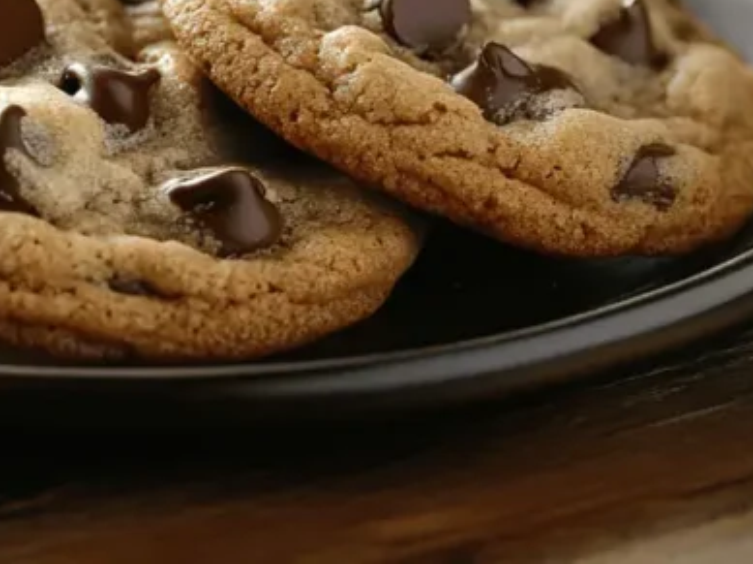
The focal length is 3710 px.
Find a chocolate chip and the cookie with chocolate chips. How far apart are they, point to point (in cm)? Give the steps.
Chocolate chip: at (506, 82), depth ~ 40.2 cm
Cookie with chocolate chips: at (20, 128), depth ~ 38.9 cm
Gap in the image plane ~ 5.3 cm
Depth gap = 40.2 - 38.9 = 1.3 cm
Distance = sqrt(gap in the image plane**2 + depth gap**2) = sqrt(5.3**2 + 1.3**2) = 5.5 cm
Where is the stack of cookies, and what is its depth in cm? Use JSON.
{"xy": [117, 80], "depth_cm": 39.6}
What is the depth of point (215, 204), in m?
0.386
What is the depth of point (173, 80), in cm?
40.3
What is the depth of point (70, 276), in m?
0.379
